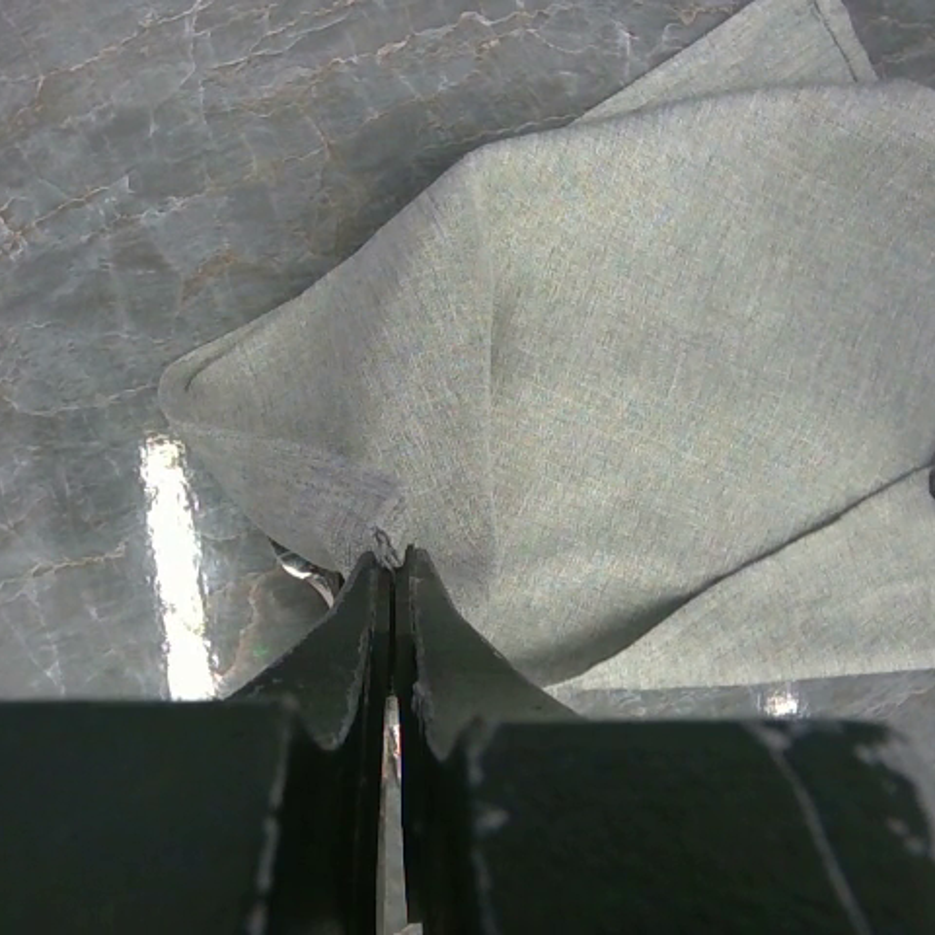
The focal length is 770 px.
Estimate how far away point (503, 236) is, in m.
0.286
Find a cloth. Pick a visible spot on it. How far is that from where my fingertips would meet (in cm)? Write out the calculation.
Where the fingertips would meet: pixel (396, 566), depth: about 14.9 cm
Cloth: pixel (651, 371), depth: about 31.3 cm
Forward = object depth - fingertip depth = 31.3 - 14.9 = 16.4 cm
Right of the fingertips: about 10.3 cm
Down from the fingertips: about -6.0 cm
Total distance = sqrt(forward^2 + right^2 + down^2) = sqrt(16.4^2 + 10.3^2 + (-6.0)^2) = 20.3 cm
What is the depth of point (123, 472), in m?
0.283
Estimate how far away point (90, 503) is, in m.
0.281
